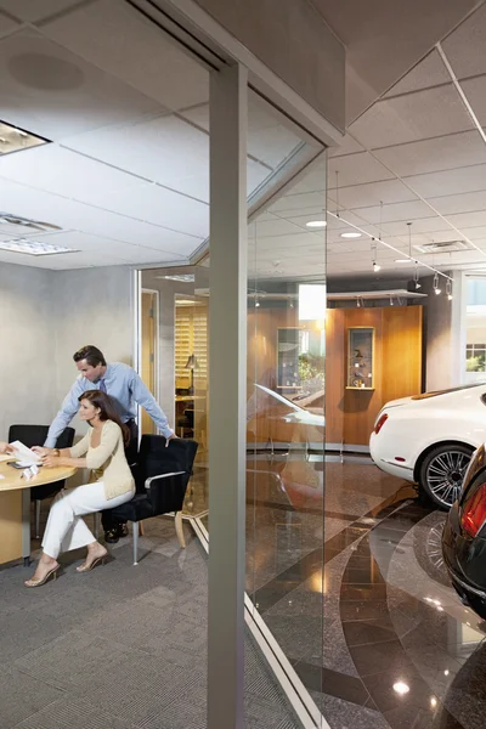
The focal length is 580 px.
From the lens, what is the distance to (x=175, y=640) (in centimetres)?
321

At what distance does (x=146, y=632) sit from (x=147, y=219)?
8.74ft

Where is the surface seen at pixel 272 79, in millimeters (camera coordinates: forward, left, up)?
(1905, -98, 934)

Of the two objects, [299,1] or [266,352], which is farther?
[266,352]

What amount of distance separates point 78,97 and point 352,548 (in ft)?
12.5

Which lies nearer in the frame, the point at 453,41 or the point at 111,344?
the point at 453,41

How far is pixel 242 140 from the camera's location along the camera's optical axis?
5.98 ft

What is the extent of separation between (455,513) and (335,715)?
1.32 m

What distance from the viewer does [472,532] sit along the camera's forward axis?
9.78 ft

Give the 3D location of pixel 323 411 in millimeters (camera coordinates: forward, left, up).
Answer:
(2836, -394, -228)

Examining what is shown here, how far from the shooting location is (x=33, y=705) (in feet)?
8.58

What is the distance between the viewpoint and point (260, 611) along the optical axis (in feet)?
7.85

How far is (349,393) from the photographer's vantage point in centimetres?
952

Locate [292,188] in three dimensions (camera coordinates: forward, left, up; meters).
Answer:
(2.58, -0.22, 0.78)

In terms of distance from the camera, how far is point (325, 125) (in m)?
2.30

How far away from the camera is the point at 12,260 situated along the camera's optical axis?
6082 millimetres

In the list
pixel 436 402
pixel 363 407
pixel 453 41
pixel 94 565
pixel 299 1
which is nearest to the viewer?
pixel 299 1

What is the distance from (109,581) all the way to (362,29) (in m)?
3.63

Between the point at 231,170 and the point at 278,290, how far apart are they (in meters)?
0.88

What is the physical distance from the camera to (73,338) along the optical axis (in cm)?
648

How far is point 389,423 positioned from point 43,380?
385 cm

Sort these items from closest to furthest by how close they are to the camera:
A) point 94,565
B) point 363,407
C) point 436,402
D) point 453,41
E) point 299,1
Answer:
point 299,1 < point 453,41 < point 94,565 < point 436,402 < point 363,407
